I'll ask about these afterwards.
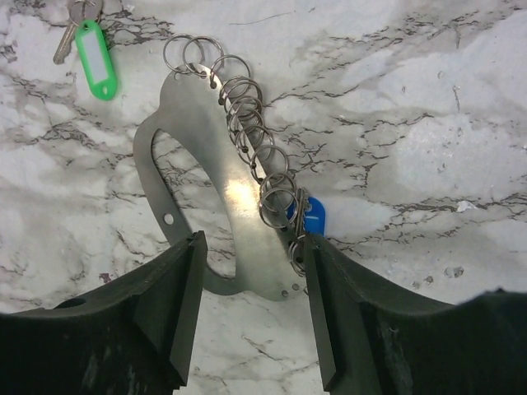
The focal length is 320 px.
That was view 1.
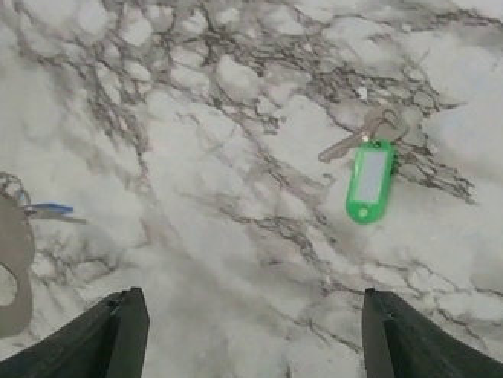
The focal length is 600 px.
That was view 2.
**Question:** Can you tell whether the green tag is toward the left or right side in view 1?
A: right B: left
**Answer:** B

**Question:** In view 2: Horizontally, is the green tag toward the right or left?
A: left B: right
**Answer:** B

